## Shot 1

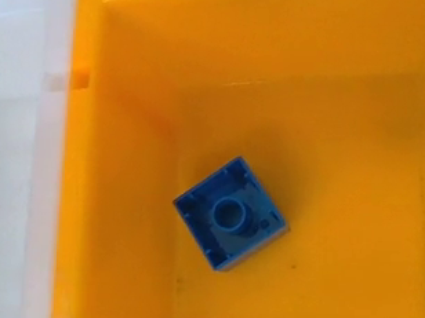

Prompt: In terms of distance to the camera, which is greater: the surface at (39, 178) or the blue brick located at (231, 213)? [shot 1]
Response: the blue brick located at (231, 213)

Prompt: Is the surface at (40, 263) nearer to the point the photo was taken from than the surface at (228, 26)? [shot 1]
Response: yes

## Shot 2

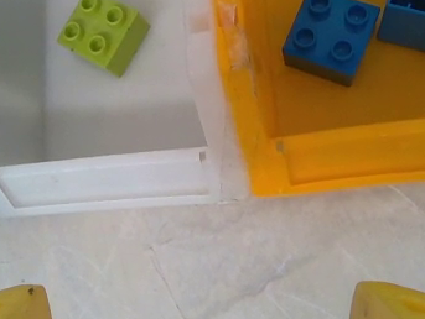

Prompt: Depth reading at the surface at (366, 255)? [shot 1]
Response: The surface at (366, 255) sits about 0.209 metres away.

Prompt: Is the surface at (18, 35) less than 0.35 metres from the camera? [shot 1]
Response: yes

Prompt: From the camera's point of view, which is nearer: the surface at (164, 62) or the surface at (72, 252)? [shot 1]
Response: Closer: the surface at (72, 252)

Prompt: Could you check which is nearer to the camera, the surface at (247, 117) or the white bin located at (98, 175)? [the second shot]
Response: The surface at (247, 117) is nearer the lens.

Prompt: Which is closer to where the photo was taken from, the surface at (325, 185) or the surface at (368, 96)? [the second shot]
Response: The surface at (325, 185), by the look of it.

